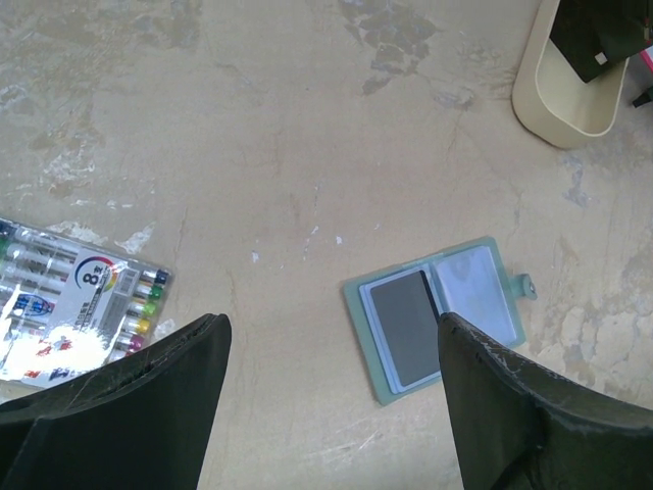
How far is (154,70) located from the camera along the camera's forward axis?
1.173ft

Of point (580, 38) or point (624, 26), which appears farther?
point (580, 38)

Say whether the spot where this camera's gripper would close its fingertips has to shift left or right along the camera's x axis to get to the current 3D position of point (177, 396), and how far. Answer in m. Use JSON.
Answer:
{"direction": "left", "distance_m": 0.037}

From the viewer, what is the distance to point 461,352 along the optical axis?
114mm

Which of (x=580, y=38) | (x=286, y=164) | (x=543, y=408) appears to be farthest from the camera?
(x=580, y=38)

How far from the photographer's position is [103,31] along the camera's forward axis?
353 millimetres

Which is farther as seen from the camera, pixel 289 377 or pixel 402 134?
pixel 402 134

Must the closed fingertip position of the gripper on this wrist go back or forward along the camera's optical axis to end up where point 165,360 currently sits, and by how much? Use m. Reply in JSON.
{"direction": "back", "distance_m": 0.048}

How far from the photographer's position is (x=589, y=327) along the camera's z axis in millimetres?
423

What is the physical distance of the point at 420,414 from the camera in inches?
14.33

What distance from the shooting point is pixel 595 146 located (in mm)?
466

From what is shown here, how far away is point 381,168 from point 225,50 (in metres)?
0.165

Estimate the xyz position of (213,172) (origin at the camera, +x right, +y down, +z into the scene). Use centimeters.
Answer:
(-8.9, -5.8, 35.6)

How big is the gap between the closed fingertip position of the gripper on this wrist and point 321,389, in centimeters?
21.8

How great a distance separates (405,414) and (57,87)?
0.371 m

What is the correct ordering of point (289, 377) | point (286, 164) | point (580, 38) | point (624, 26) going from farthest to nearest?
1. point (580, 38)
2. point (624, 26)
3. point (286, 164)
4. point (289, 377)

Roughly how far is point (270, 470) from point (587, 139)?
415 mm

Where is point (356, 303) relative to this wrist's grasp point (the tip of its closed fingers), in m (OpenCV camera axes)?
(0.023, 0.022, 0.215)

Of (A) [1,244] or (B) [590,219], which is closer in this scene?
(A) [1,244]

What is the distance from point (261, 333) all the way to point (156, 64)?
229 millimetres

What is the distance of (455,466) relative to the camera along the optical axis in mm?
364

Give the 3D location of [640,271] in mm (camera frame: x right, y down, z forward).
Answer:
(343, 28, 453)

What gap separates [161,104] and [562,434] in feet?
1.193

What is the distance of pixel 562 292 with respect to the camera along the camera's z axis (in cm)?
42.2

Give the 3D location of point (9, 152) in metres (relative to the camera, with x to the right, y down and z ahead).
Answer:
(-0.222, -0.065, 0.322)

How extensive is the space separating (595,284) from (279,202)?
33.4 cm

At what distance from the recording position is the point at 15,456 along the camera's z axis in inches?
2.21
